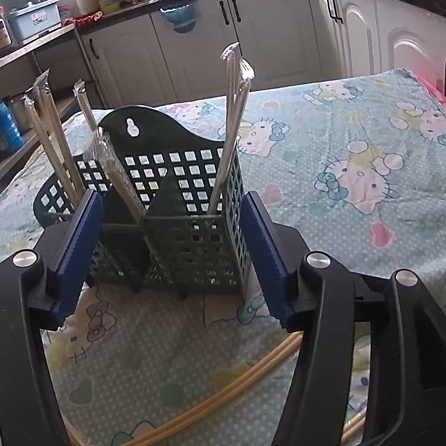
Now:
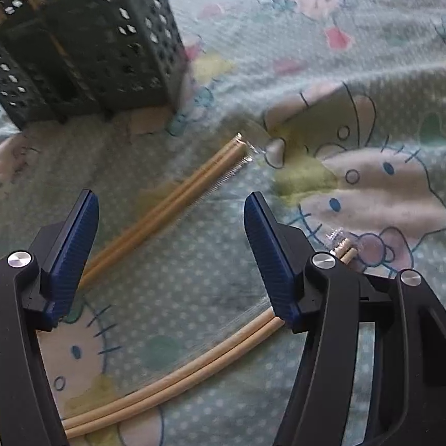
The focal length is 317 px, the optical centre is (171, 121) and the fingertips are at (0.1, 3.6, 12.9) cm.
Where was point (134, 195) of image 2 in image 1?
[211, 372]
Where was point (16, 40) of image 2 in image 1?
[109, 233]
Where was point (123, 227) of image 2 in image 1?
[203, 397]
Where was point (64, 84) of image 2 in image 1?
[141, 259]
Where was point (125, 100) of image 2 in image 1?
[201, 287]
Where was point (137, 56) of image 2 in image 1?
[217, 254]
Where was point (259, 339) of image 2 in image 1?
out of view
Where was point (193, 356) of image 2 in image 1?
out of view
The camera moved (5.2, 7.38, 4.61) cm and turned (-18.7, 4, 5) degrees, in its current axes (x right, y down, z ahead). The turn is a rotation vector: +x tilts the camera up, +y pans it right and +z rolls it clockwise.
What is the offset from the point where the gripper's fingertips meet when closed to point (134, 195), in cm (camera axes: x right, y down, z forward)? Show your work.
Match in image 1: (211, 372)
Lens distortion: too large to triangulate
Estimated depth ≈ 19.0 cm
Right of the camera ≈ -2.3 cm
Down from the camera ≈ 4.6 cm
Offset = (right, down, depth) - fingertips = (-2.3, 4.6, 19.0) - (0.1, 3.6, 12.9) = (-2.4, 1.0, 6.1) cm
Between the fingers? no
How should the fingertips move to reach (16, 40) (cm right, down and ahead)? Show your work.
Match in image 1: (109, 233)
Lens distortion: too large to triangulate
Estimated depth ≈ 21.1 cm
Right of the camera ≈ -11.6 cm
Down from the camera ≈ -6.0 cm
Offset = (right, down, depth) - fingertips = (-11.6, -6.0, 21.1) - (0.1, 3.6, 12.9) = (-11.7, -9.6, 8.2) cm
Between the fingers? no
